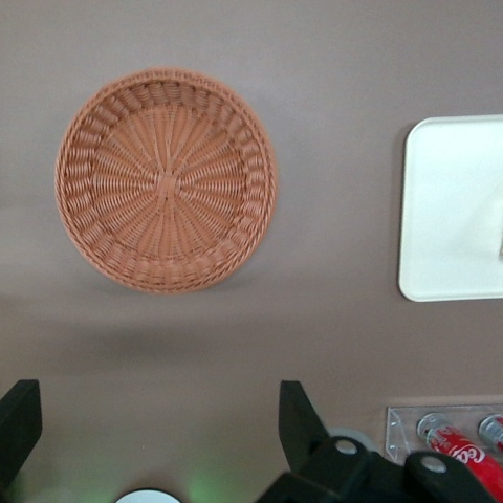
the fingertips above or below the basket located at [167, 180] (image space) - below
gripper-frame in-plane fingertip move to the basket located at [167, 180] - left: 0.023 metres, up: 0.090 metres
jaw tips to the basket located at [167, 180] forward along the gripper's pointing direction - 0.433 metres
